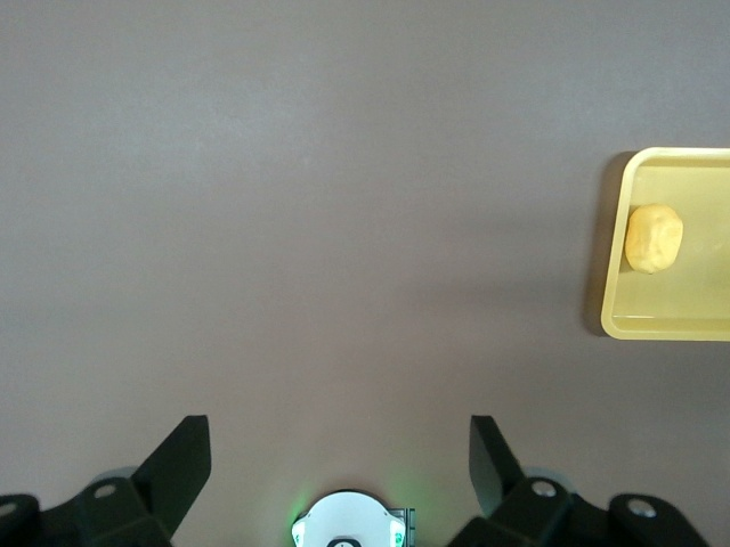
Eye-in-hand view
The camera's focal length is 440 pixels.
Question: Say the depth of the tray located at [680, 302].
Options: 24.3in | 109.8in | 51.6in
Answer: 24.3in

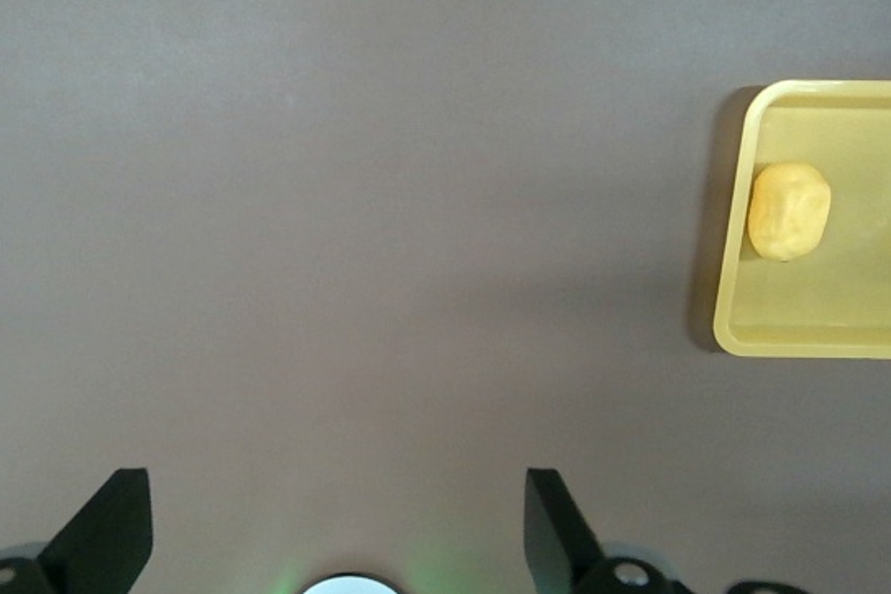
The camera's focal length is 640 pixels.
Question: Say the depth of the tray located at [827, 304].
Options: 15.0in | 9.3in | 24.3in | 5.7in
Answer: 24.3in

